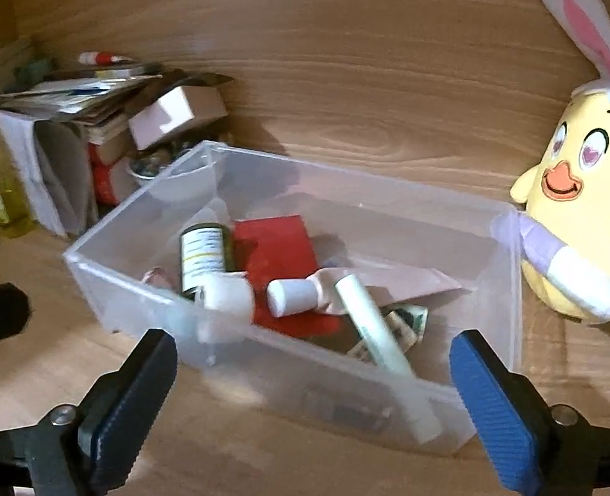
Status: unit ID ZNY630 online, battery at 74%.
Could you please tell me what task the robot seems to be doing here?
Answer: The gripper seems to be reaching towards an open container of small items, perhaps to pick something up or move it.
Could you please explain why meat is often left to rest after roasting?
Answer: Resting lets the juices settle back through the meat, so less is lost when it is carved.
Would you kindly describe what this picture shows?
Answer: Two dark gripper fingers are in front of a clear bin holding assorted small items on a wooden surface, with a yellow plush toy with bunny ears on the right and a pile of papers and boxes on the left.
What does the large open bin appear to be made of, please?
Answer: Translucent plastic
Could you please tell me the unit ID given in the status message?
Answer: The unit ID is ZNY630.
is the spot at <202, 257> closer than 20 cm to the camera
(Y/N)
Answer: N
